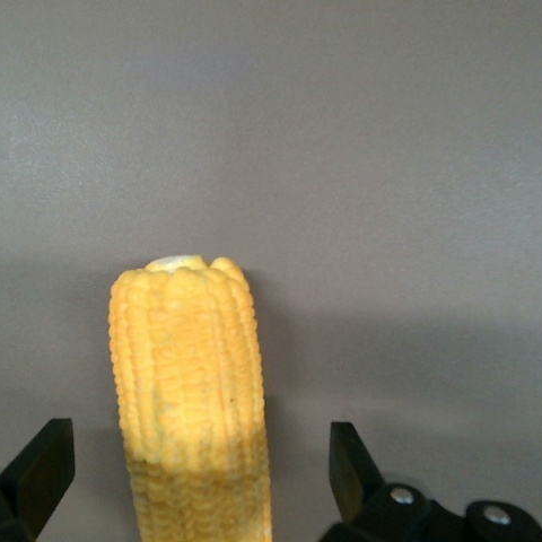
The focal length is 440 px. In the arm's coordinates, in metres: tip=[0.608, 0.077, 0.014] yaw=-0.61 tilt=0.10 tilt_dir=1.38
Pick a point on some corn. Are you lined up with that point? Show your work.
Corn: pixel (182, 324)
Spot straight below the gripper: (205, 431)
Error right in the image ≈ -0.004 m
Error up in the image ≈ 0.045 m
Image right, in the arm's axes = (cos(yaw), sin(yaw)) = (cos(-0.61), sin(-0.61)) = (0.820, -0.573)
Image up, in the arm's axes = (-sin(yaw), cos(yaw)) = (0.573, 0.820)
Move = error right × image right + error up × image up = -0.004 × (0.820, -0.573) + 0.045 × (0.573, 0.820) = (0.023, 0.039) m
Goal = tip + move = (0.608, 0.077) + (0.023, 0.039) = (0.631, 0.116) m
Distance to move = √(0.023² + 0.039²) = 0.045 m
Lined up (within 0.02 m)? 0.045 ≥ 0.02, so no
